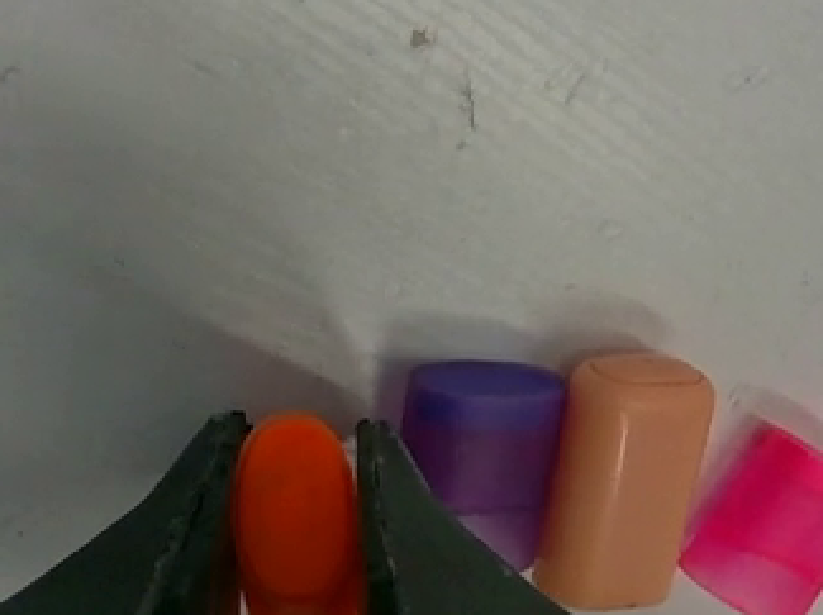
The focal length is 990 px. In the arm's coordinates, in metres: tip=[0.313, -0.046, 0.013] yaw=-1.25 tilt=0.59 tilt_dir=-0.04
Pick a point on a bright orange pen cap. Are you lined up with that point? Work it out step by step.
Bright orange pen cap: pixel (297, 550)
Going straight down, the gripper lands at: (318, 439)
Error right in the image ≈ -0.008 m
Error up in the image ≈ 0.001 m
Image right, in the arm's axes = (cos(yaw), sin(yaw)) = (cos(-1.25), sin(-1.25)) = (0.315, -0.949)
Image up, in the arm's axes = (-sin(yaw), cos(yaw)) = (0.949, 0.315)
Move = error right · image right + error up · image up = -0.008 · (0.315, -0.949) + 0.001 · (0.949, 0.315) = (-0.002, 0.008) m
Goal = tip + move = (0.313, -0.046) + (-0.002, 0.008) = (0.311, -0.038) m
Length of the move = √((-0.002)² + 0.008²) = 0.008 m
Lined up (within 0.02 m)? 0.008 < 0.02, so yes
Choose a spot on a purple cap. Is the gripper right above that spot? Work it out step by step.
Purple cap: pixel (484, 436)
Going straight down, the gripper lands at: (318, 439)
Error right in the image ≈ 0.024 m
Error up in the image ≈ 0.002 m
Image right, in the arm's axes = (cos(yaw), sin(yaw)) = (cos(-1.25), sin(-1.25)) = (0.315, -0.949)
Image up, in the arm's axes = (-sin(yaw), cos(yaw)) = (0.949, 0.315)
Move = error right · image right + error up · image up = 0.024 · (0.315, -0.949) + 0.002 · (0.949, 0.315) = (0.009, -0.022) m
Goal = tip + move = (0.313, -0.046) + (0.009, -0.022) = (0.322, -0.068) m
Length of the move = √(0.009² + (-0.022)²) = 0.024 m
Lined up (within 0.02 m)? 0.024 ≥ 0.02, so no
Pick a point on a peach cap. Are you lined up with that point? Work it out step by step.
Peach cap: pixel (629, 477)
Going straight down, the gripper lands at: (318, 439)
Error right in the image ≈ 0.045 m
Error up in the image ≈ -0.005 m
Image right, in the arm's axes = (cos(yaw), sin(yaw)) = (cos(-1.25), sin(-1.25)) = (0.315, -0.949)
Image up, in the arm's axes = (-sin(yaw), cos(yaw)) = (0.949, 0.315)
Move = error right · image right + error up · image up = 0.045 · (0.315, -0.949) + (-0.005) · (0.949, 0.315) = (0.009, -0.044) m
Goal = tip + move = (0.313, -0.046) + (0.009, -0.044) = (0.322, -0.090) m
Length of the move = √(0.009² + (-0.044)²) = 0.045 m
Lined up (within 0.02 m)? 0.045 ≥ 0.02, so no
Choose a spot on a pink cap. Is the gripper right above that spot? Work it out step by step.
Pink cap: pixel (778, 525)
Going straight down, the gripper lands at: (318, 439)
Error right in the image ≈ 0.078 m
Error up in the image ≈ -0.022 m
Image right, in the arm's axes = (cos(yaw), sin(yaw)) = (cos(-1.25), sin(-1.25)) = (0.315, -0.949)
Image up, in the arm's axes = (-sin(yaw), cos(yaw)) = (0.949, 0.315)
Move = error right · image right + error up · image up = 0.078 · (0.315, -0.949) + (-0.022) · (0.949, 0.315) = (0.004, -0.081) m
Goal = tip + move = (0.313, -0.046) + (0.004, -0.081) = (0.317, -0.127) m
Length of the move = √(0.004² + (-0.081)²) = 0.081 m
Lined up (within 0.02 m)? 0.081 ≥ 0.02, so no
